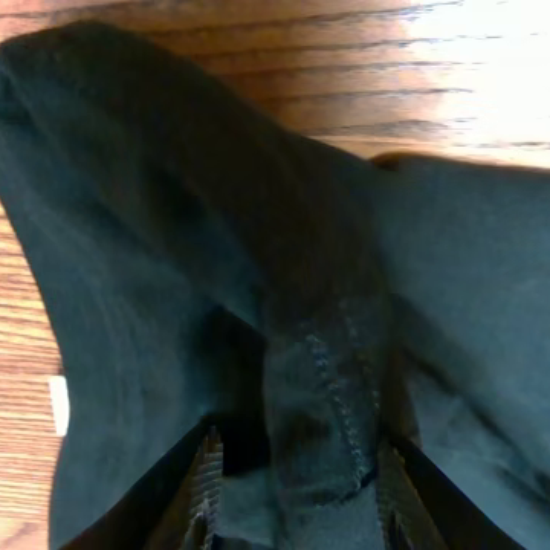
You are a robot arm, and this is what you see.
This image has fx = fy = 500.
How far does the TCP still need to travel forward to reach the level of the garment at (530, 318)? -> Around 4.4 centimetres forward.
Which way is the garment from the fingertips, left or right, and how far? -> Close to 6.2 centimetres to the right.
